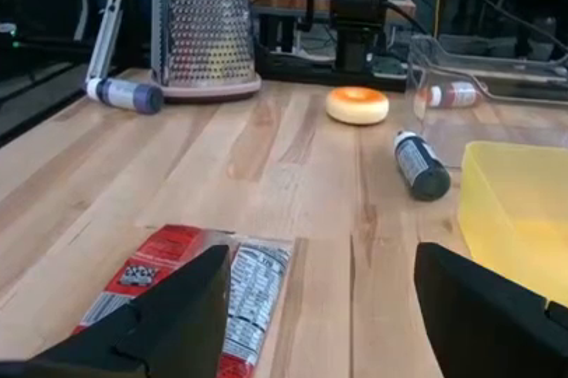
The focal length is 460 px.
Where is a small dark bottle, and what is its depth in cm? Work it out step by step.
Location: (421, 168)
Edges: (402, 174), (437, 156)
Size in the image = √((437 - 402)² + (174 - 156)²) = 39 px
Actual size ≈ 3.6 cm
Depth = focal length × actual size / size in the image = 460 × 3.6 / 39 = 42.5 cm
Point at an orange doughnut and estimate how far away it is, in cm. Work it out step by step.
Location: (358, 104)
Edges: (325, 106), (388, 106)
Size in the image = 388 - 325 = 63 px
Actual size ≈ 8.0 cm
Depth = focal length × actual size / size in the image = 460 × 8.0 / 63 = 58.4 cm
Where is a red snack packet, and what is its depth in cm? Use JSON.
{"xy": [252, 301], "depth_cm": 28.5}
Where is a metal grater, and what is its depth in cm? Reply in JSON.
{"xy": [204, 18], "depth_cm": 57.9}
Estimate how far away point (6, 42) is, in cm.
74.3
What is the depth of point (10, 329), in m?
0.27
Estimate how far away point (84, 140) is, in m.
0.49
